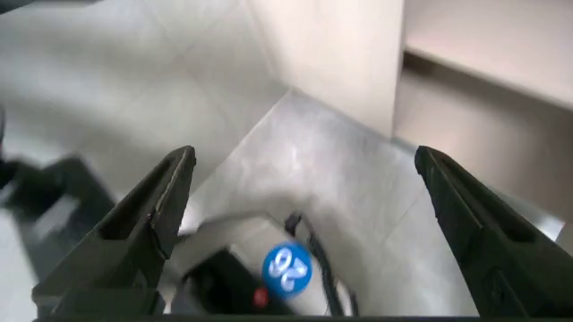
Q: Can you tell me which is farther away, the spot at pixel 66,179 or the spot at pixel 289,101?
A: spot at pixel 289,101
Q: Looking at this photo, what's the depth of the spot at pixel 362,150 in cm? Just the number.
A: 88.0
Q: Which one is more distant from the lens: the spot at pixel 400,274 or the spot at pixel 281,184?
A: spot at pixel 281,184
Q: Is the spot at pixel 352,148 less than 40 centimeters away from where the picture was taken? Yes or no?
A: No.
